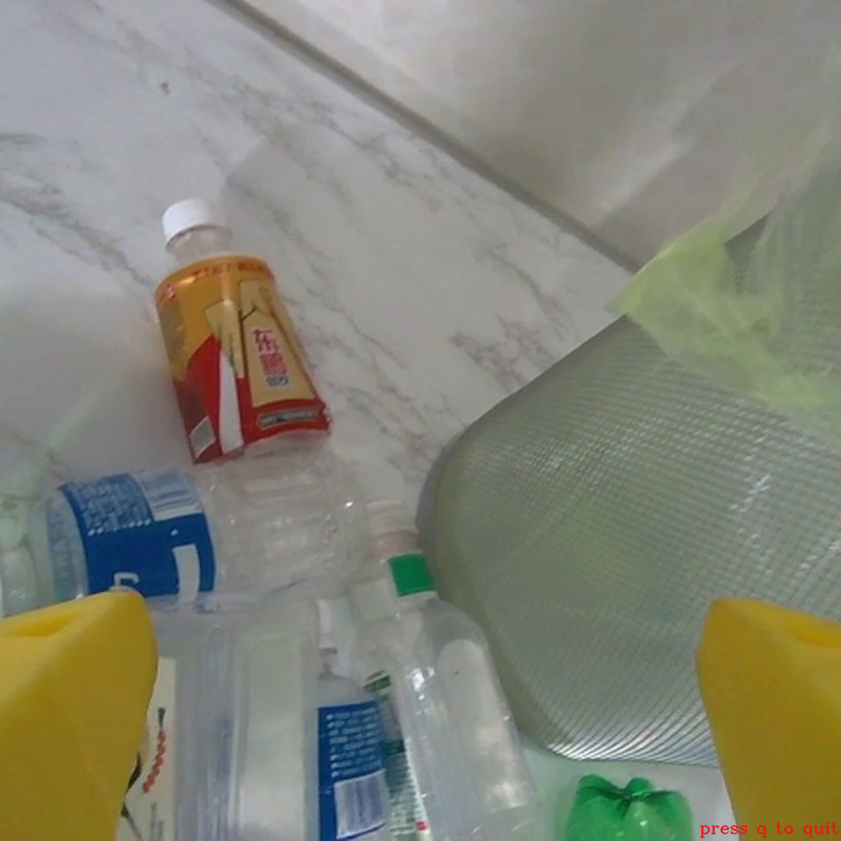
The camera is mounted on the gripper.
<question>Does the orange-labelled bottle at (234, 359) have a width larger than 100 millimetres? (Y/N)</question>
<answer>N</answer>
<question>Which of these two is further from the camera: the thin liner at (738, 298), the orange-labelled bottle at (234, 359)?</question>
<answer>The orange-labelled bottle is the farther one.</answer>
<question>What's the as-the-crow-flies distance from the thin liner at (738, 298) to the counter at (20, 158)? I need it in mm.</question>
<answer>About 333 millimetres apart.</answer>
